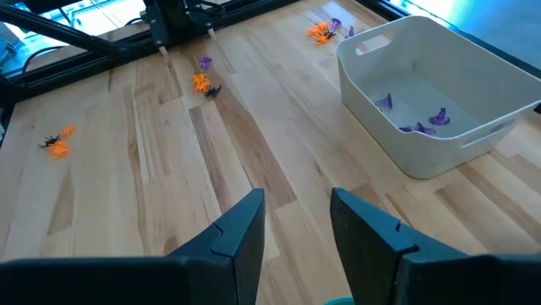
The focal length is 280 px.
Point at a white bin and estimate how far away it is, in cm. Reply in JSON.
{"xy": [436, 71], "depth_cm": 37.6}
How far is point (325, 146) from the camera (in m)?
0.361
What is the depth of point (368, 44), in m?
0.421
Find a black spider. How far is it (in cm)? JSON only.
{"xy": [51, 140], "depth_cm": 44.9}
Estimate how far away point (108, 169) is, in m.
0.394
